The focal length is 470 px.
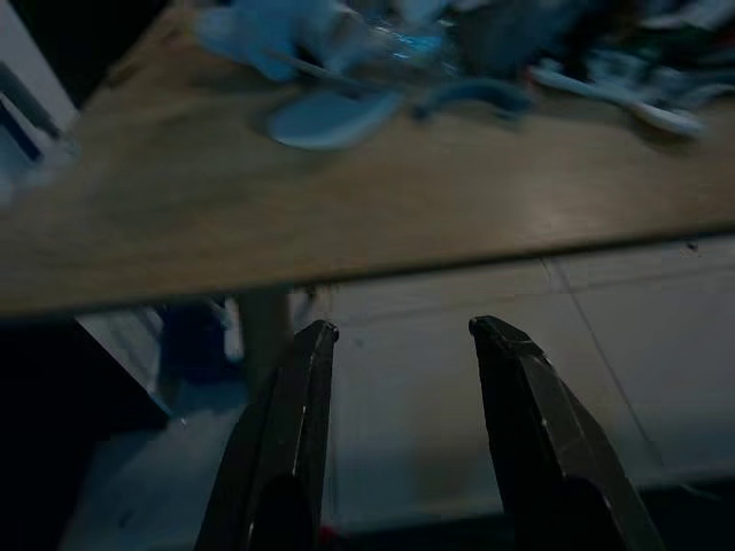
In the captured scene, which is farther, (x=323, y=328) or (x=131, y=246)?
(x=131, y=246)

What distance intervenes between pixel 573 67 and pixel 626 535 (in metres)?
0.30

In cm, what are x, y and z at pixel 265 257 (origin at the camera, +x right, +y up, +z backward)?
(-5.2, 0.8, -23.7)

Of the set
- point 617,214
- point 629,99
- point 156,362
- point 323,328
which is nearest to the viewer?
point 323,328

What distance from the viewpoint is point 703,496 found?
77.1 cm

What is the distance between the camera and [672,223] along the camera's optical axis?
0.21m

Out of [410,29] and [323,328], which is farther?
[410,29]

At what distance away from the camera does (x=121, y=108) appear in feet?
1.30

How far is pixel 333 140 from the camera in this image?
30.2 centimetres

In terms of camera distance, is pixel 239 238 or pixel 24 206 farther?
pixel 24 206

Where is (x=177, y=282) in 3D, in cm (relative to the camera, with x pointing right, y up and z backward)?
(-9.6, -0.5, -23.5)

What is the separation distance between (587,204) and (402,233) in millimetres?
90

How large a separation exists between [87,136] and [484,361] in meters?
0.38

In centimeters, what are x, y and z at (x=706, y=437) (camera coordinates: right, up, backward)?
(58.8, -28.8, -82.8)

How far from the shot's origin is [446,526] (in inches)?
31.50

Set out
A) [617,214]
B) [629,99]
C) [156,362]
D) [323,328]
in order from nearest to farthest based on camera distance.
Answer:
[323,328]
[617,214]
[629,99]
[156,362]

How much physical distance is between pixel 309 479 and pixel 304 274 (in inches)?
6.15

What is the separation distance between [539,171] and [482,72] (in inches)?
4.05

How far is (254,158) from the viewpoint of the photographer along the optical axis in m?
0.30

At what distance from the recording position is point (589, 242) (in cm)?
21.3

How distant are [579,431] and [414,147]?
0.23 metres

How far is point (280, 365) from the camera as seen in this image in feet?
0.29

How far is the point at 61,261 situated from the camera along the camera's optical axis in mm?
256
